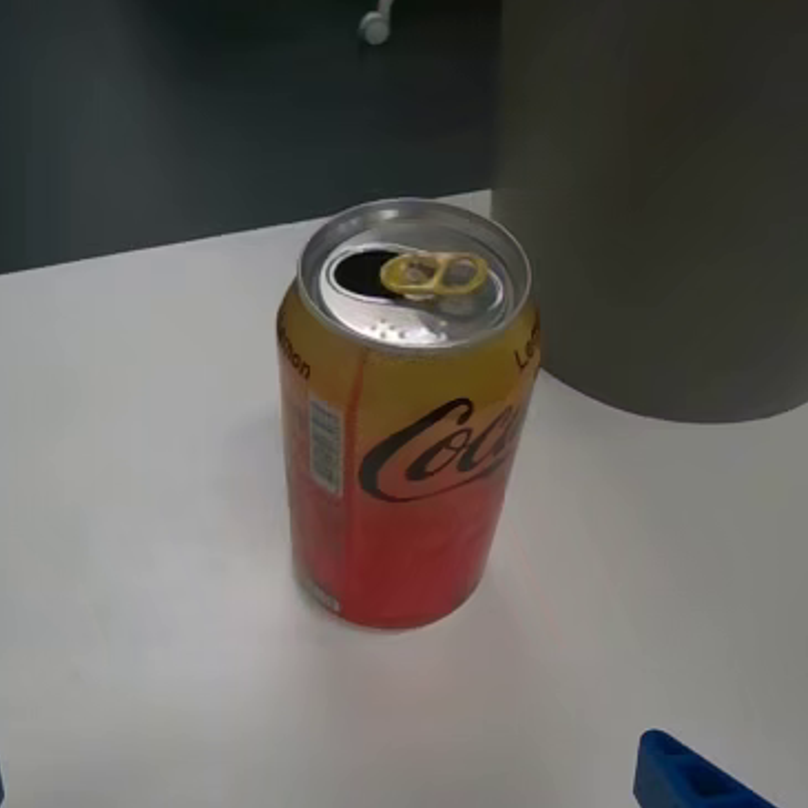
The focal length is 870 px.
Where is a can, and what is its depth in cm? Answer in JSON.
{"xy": [406, 441], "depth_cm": 20.2}
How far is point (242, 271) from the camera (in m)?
0.385
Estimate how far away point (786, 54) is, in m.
0.218
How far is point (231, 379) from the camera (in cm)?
34.7
